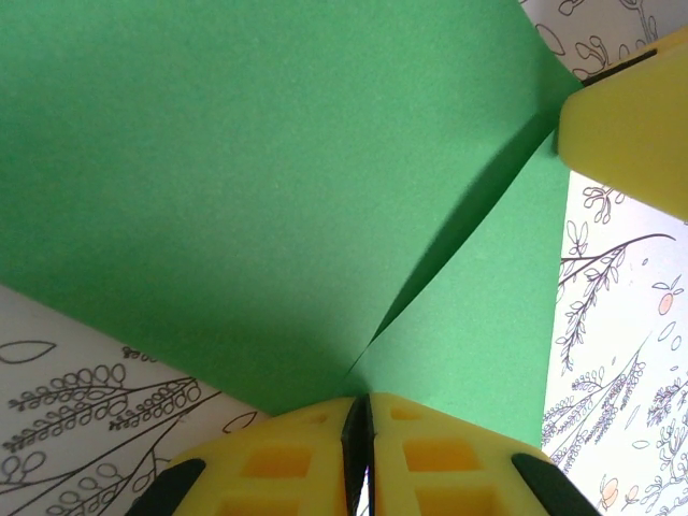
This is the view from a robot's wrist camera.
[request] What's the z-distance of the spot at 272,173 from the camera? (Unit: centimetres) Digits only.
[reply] 7.1
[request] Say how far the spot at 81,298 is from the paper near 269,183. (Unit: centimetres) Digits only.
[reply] 3.4
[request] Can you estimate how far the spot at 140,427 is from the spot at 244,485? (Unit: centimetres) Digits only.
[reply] 2.5
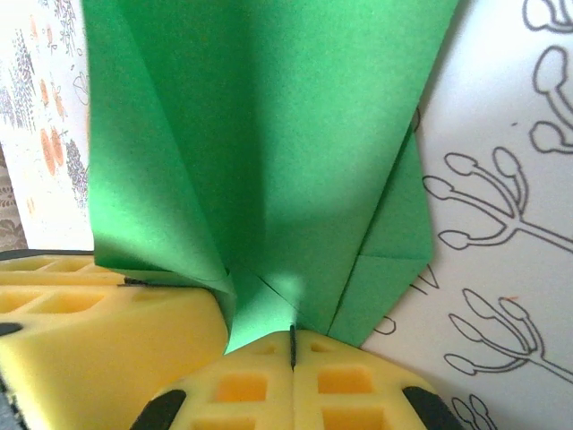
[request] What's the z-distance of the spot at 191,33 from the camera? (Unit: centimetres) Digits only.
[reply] 7.0
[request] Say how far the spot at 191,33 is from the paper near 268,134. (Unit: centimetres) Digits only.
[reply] 2.5
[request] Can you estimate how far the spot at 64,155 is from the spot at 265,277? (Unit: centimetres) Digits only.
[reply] 22.9
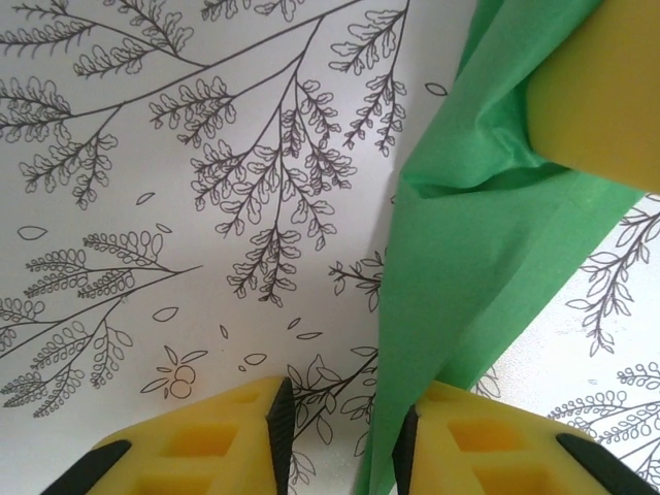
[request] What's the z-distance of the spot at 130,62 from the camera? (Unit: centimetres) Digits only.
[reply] 8.8
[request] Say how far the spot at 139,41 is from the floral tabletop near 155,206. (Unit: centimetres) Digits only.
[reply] 3.6
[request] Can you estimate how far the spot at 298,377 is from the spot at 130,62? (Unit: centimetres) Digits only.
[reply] 8.1
